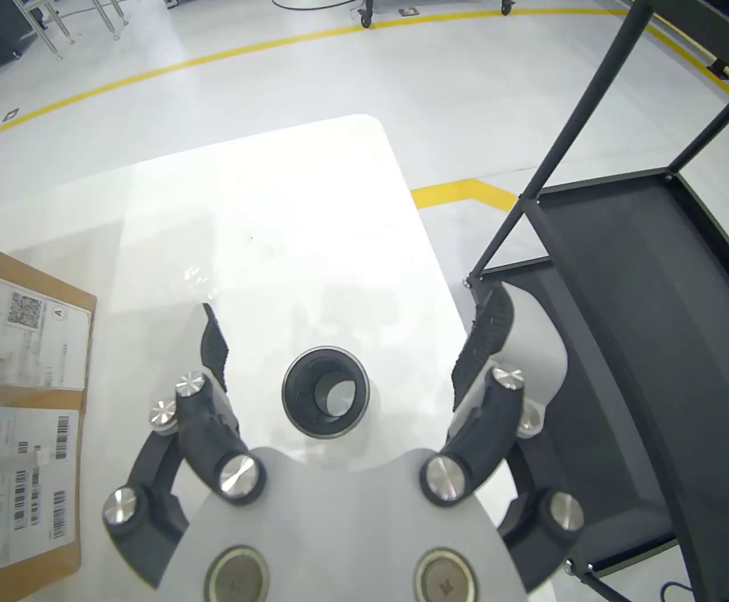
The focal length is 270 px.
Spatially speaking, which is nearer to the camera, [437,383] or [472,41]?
[437,383]

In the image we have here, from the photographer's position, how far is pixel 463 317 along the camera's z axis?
0.855 m

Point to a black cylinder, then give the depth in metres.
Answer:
(326, 393), 0.210 metres

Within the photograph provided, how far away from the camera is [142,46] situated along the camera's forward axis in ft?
5.779

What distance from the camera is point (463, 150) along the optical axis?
1145 millimetres

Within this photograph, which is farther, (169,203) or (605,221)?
(605,221)

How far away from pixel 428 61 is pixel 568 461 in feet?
6.217

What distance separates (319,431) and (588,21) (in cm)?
294.6

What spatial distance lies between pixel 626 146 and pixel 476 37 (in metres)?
1.097

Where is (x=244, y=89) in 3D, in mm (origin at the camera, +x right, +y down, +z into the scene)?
(-606, -1090, 1430)

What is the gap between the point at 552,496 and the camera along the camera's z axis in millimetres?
62

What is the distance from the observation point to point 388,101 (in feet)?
4.313

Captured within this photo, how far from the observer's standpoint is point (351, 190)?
0.300 m

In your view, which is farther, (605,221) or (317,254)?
(605,221)

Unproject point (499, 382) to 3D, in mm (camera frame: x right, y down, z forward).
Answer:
(40, 26, 74)

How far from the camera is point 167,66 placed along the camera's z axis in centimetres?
160.0

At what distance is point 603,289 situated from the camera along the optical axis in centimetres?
43.8

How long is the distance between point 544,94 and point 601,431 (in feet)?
5.027
